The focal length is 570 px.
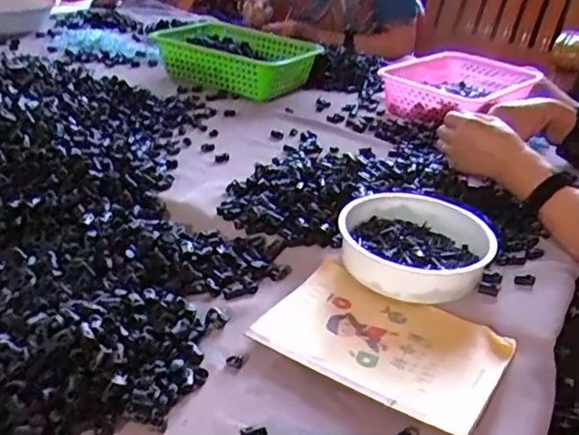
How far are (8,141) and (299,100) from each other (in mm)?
564

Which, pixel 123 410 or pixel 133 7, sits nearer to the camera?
pixel 123 410

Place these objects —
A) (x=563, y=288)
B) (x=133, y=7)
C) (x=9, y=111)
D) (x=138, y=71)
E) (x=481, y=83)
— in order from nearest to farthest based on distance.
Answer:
(x=563, y=288)
(x=9, y=111)
(x=138, y=71)
(x=481, y=83)
(x=133, y=7)

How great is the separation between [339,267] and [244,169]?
0.842ft

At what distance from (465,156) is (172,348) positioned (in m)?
0.483

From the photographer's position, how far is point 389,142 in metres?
0.938

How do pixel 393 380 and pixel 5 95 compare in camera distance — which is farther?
pixel 5 95

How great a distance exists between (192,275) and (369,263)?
0.589 ft

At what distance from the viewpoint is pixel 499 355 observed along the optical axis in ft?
1.643

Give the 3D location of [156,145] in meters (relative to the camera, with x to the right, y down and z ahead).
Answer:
(-0.192, -0.103, 0.837)

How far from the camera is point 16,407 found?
40.1 centimetres

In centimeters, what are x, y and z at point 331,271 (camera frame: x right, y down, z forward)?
(4.4, 5.7, 59.7)

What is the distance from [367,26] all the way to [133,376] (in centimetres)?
137.7

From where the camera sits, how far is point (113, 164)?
0.714m

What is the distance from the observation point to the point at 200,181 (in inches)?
29.84

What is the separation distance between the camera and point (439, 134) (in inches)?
31.40

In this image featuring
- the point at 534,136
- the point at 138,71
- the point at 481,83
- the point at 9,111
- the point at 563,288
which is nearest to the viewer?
the point at 563,288

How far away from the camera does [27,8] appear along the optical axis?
4.655ft

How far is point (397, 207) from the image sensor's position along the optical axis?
0.678 meters

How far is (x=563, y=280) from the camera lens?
2.033ft

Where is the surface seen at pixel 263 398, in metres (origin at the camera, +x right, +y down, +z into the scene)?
(-0.021, 0.147, 0.462)

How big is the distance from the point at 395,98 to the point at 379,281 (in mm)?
591

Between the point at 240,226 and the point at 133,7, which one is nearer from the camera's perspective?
the point at 240,226
